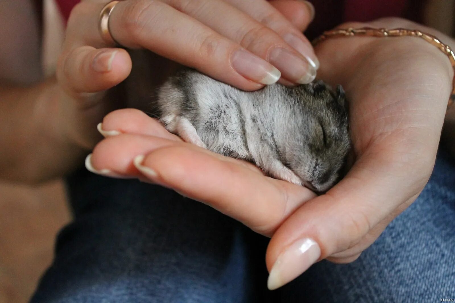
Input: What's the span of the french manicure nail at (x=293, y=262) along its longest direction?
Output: Maybe 1.7cm.
